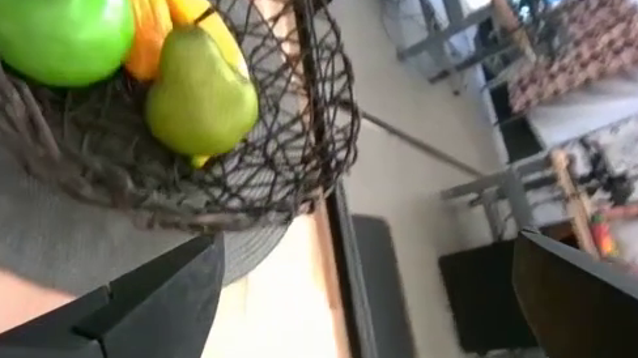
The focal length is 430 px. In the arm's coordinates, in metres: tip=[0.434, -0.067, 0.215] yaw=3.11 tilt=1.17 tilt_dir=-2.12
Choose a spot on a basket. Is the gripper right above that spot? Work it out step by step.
Basket: at (94, 171)
Going straight down, the gripper lands at: (48, 356)
Offset right in the image ≈ -0.036 m, ignoring height (the point only appears right of the landing spot because of the viewpoint)
Offset up in the image ≈ 0.060 m
Image right, in the arm's axes = (cos(yaw), sin(yaw)) = (cos(3.11), sin(3.11)) = (-1.000, 0.032)
Image up, in the arm's axes = (-sin(yaw), cos(yaw)) = (-0.032, -1.000)
Move = offset right * image right + offset up * image up = -0.036 * (-1.000, 0.032) + 0.060 * (-0.032, -1.000) = (0.034, -0.061) m
New position = tip + move = (0.434, -0.067) + (0.034, -0.061) = (0.468, -0.128) m
Distance to move = sqrt(0.034^2 + (-0.061)^2) = 0.070 m
Lined up (within 0.02 m)? 0.070 >= 0.02, so no
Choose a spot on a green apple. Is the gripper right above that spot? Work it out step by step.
Green apple: at (50, 9)
Going straight down, the gripper lands at: (48, 356)
Offset right in the image ≈ -0.077 m
Offset up in the image ≈ 0.152 m
Image right, in the arm's axes = (cos(yaw), sin(yaw)) = (cos(3.11), sin(3.11)) = (-1.000, 0.032)
Image up, in the arm's axes = (-sin(yaw), cos(yaw)) = (-0.032, -1.000)
Move = offset right * image right + offset up * image up = -0.077 * (-1.000, 0.032) + 0.152 * (-0.032, -1.000) = (0.072, -0.154) m
New position = tip + move = (0.434, -0.067) + (0.072, -0.154) = (0.506, -0.221) m
Distance to move = sqrt(0.072^2 + (-0.154)^2) = 0.170 m
Lined up (within 0.02 m)? 0.170 >= 0.02, so no
